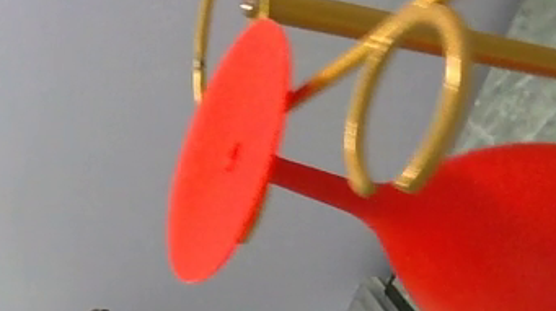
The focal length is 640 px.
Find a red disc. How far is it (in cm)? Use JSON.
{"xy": [233, 139], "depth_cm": 17.8}
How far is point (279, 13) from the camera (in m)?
0.183
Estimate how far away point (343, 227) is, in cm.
67.4
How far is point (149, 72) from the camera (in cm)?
55.5
